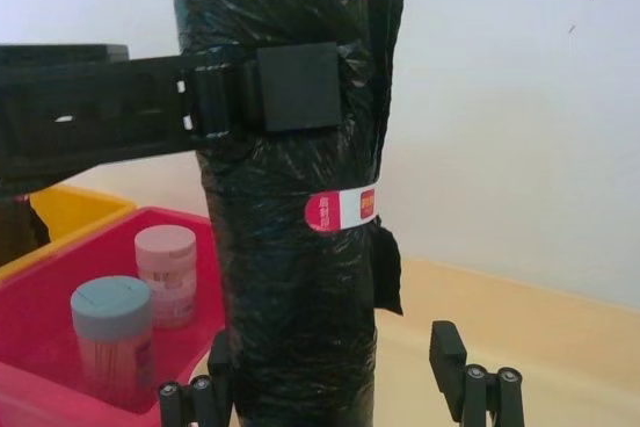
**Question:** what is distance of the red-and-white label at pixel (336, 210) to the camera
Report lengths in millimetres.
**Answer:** ~115 mm.

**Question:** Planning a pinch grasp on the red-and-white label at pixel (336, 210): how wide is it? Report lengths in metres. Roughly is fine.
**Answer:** ~0.01 m.

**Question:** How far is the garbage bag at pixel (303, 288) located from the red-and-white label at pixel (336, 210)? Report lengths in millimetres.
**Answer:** ~23 mm.

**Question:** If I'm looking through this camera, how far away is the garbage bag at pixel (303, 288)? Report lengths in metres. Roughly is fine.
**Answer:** ~0.12 m.

